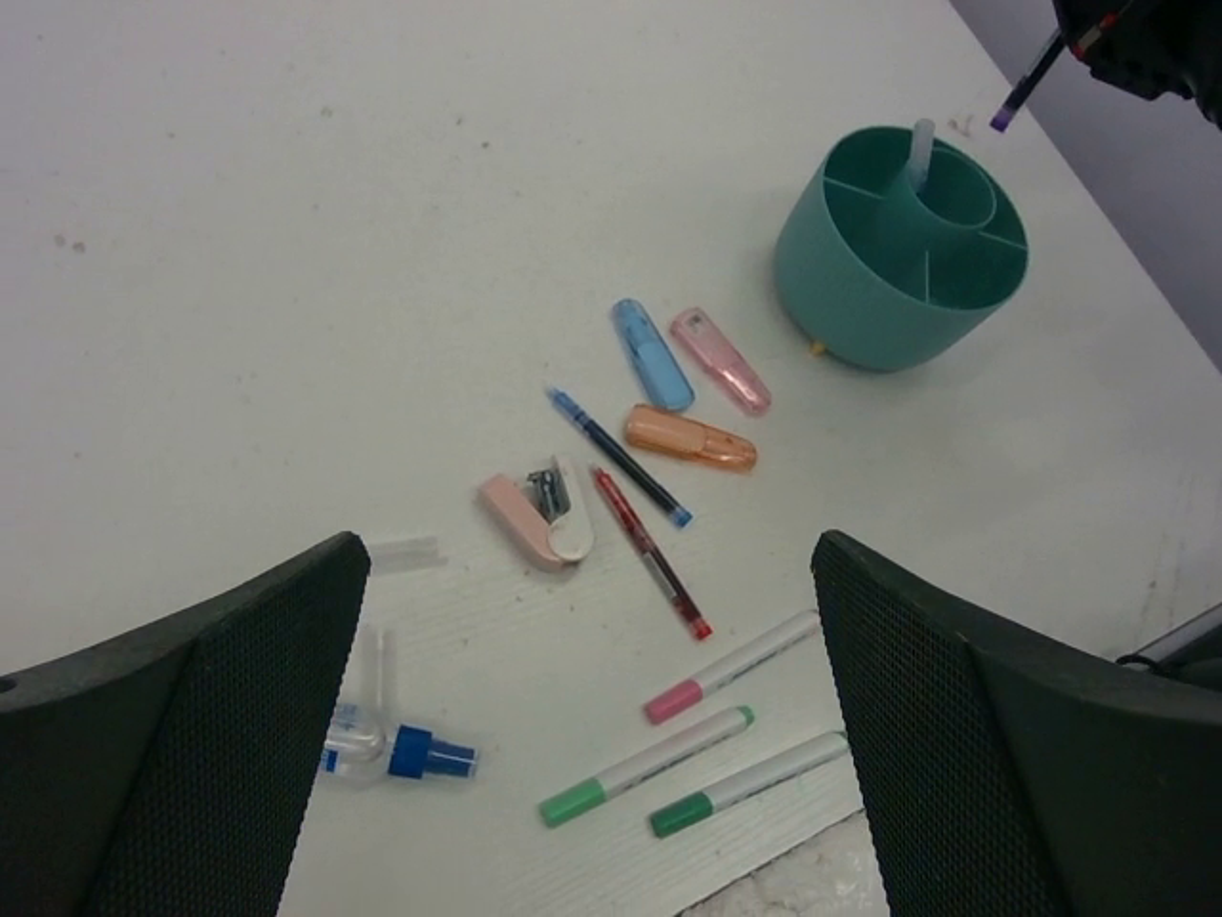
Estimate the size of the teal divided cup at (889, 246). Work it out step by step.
Actual span ≈ 13.4 cm
Edges: (817, 174), (971, 328)
Span in pixels = √((971 − 817)² + (328 − 174)²) = 218 px
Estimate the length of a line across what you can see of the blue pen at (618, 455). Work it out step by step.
Actual span ≈ 11.9 cm
Edges: (549, 387), (687, 523)
Span in pixels = √((687 − 549)² + (523 − 387)²) = 194 px
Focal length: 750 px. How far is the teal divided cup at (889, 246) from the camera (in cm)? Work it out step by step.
Depth = focal length × actual span / span in pixels = 750 × 13.4 / 218 = 46.1 cm
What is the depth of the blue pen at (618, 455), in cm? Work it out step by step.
Depth = focal length × actual span / span in pixels = 750 × 11.9 / 194 = 46.0 cm
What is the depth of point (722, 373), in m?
0.49
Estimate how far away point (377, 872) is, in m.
0.34
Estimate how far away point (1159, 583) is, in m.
0.52
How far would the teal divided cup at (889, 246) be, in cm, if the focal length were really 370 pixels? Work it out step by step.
Depth = focal length × actual span / span in pixels = 370 × 13.4 / 218 = 22.7 cm
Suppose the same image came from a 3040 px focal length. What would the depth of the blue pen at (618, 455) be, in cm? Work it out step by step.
Depth = focal length × actual span / span in pixels = 3040 × 11.9 / 194 = 186.5 cm
